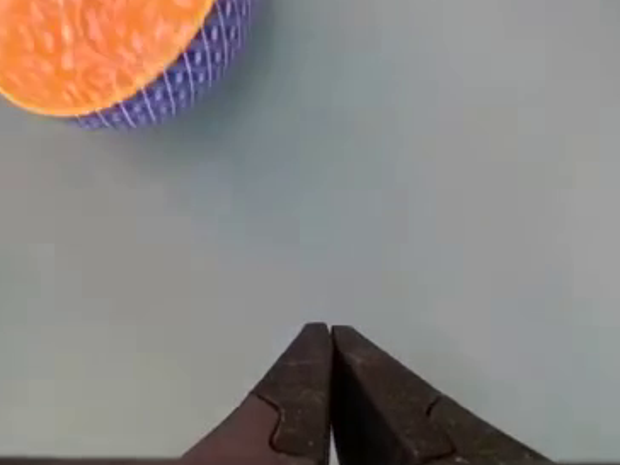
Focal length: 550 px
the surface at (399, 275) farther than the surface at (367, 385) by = 14.1 cm
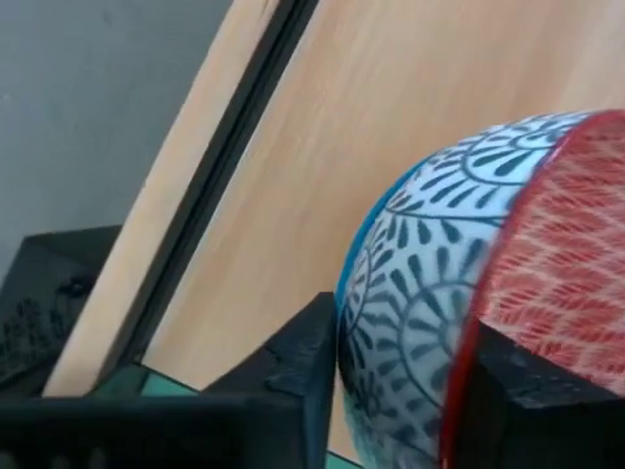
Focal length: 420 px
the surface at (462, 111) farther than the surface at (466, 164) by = 10.0 cm
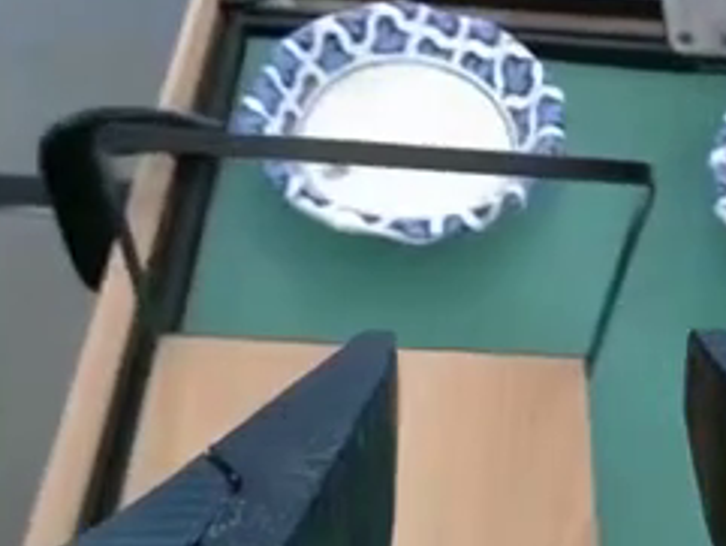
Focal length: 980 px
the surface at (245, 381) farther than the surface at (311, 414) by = 36.9 cm
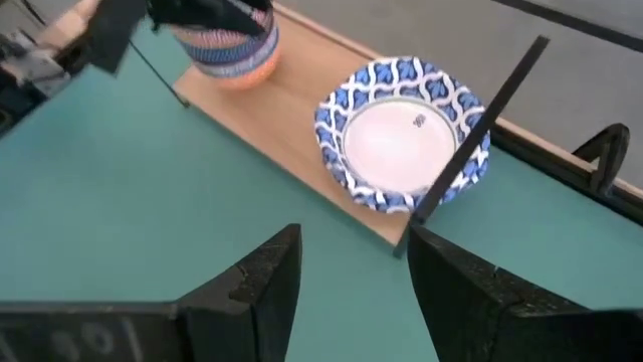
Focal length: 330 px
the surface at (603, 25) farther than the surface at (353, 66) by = 99.4 cm
